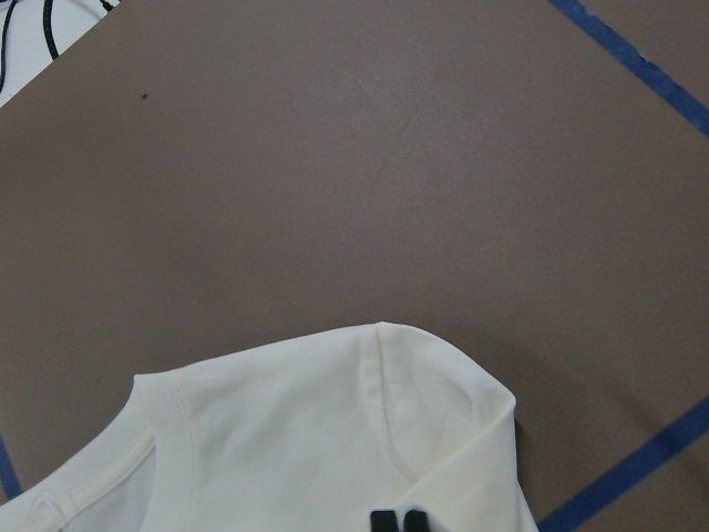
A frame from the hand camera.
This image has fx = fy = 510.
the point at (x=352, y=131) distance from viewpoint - 11 inches
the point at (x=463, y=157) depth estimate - 10 inches
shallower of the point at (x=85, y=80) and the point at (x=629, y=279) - the point at (x=629, y=279)
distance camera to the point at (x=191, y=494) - 10 inches
